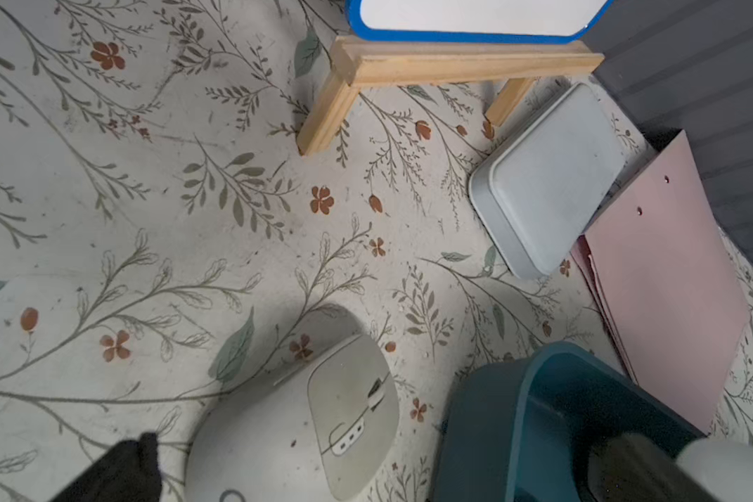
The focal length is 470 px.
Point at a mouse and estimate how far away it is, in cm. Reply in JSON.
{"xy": [292, 444], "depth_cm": 19.4}
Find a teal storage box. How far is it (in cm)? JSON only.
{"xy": [550, 429], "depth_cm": 33.4}
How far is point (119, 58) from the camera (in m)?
0.23
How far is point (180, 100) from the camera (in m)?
0.24
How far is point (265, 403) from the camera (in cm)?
19.9
